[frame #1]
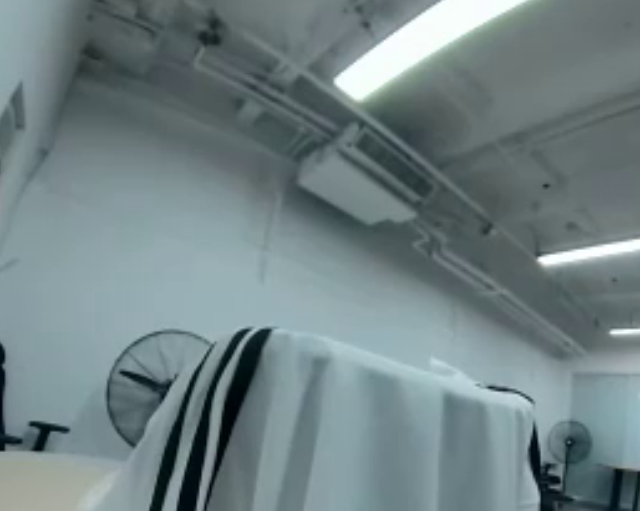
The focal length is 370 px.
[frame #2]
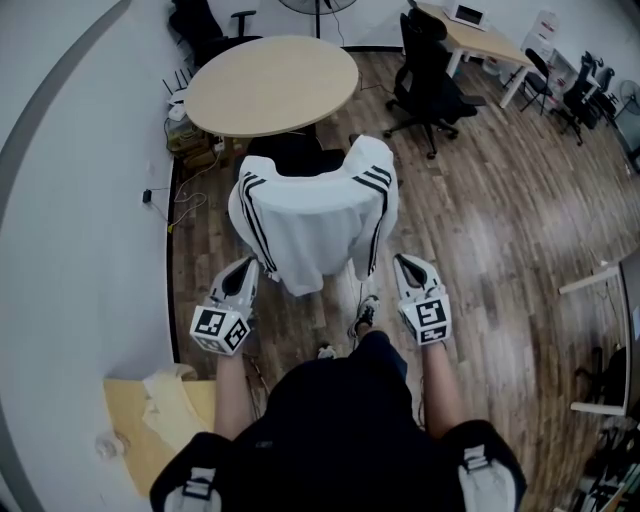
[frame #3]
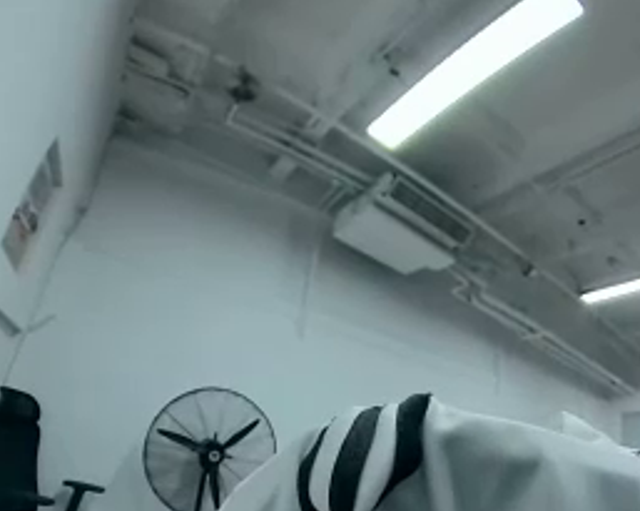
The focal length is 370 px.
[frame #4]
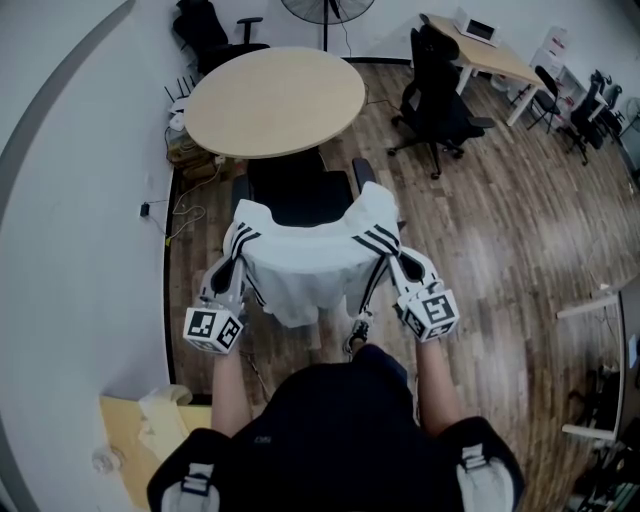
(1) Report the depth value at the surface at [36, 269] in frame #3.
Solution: 190 centimeters
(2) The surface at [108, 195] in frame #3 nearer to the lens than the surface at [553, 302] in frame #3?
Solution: yes
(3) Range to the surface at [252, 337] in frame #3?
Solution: 270 centimeters
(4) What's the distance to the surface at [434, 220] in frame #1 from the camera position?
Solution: 376 centimeters
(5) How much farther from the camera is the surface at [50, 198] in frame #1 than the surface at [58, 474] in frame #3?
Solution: 49 centimeters
